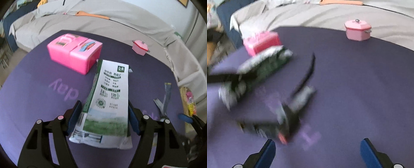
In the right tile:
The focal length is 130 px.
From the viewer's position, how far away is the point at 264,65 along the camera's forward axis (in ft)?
0.80

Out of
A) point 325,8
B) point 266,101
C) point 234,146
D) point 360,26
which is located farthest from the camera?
point 325,8

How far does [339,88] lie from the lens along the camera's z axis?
0.19m

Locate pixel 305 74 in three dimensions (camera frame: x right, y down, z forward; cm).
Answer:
(-0.8, -1.7, 22.7)

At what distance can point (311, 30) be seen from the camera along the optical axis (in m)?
0.41

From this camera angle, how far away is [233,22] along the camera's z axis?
153.0cm

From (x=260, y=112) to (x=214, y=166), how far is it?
0.368ft

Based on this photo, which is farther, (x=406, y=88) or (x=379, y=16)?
(x=379, y=16)

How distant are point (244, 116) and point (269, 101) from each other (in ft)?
0.15

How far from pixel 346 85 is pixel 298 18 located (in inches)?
27.18

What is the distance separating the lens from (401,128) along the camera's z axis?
12.0 centimetres

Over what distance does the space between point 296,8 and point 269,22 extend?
0.31 metres

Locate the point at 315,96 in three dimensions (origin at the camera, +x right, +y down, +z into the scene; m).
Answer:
(0.007, 0.017, 0.185)

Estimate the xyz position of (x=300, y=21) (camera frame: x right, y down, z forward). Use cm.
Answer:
(-5.3, -32.8, 64.1)

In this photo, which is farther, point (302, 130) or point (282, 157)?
point (302, 130)

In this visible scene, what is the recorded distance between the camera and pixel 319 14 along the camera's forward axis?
25.19 inches

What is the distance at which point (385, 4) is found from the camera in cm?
62.5

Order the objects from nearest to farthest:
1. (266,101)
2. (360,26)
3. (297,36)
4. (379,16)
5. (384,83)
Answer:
1. (384,83)
2. (266,101)
3. (360,26)
4. (297,36)
5. (379,16)

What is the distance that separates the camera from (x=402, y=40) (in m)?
0.33

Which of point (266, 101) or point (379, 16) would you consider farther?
point (379, 16)

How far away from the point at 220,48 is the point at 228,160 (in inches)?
104.22

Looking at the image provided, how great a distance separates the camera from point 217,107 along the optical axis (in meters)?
0.22

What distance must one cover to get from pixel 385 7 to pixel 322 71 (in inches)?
29.95
